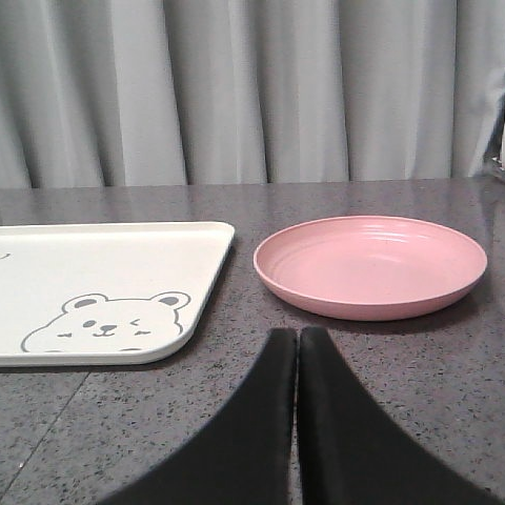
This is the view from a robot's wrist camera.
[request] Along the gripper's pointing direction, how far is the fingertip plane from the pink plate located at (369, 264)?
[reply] Something like 34.2 cm.
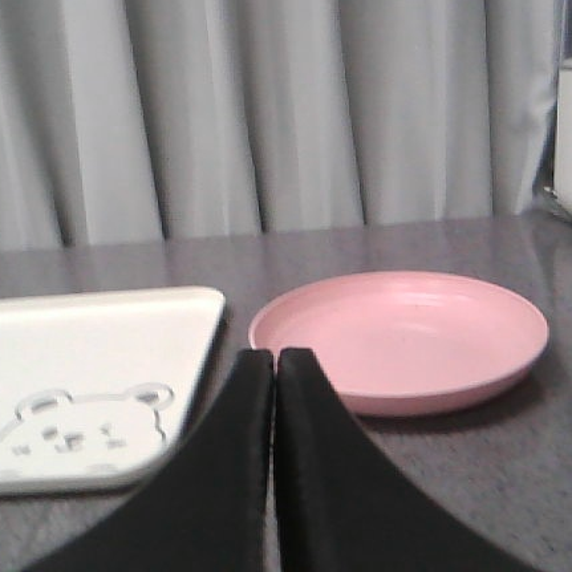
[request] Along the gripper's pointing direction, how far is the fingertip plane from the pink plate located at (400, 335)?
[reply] Something like 32.4 cm.
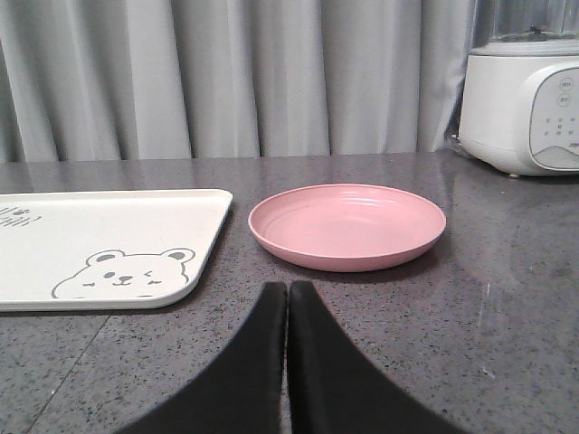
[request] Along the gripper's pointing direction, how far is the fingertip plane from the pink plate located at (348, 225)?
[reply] Something like 34.8 cm.
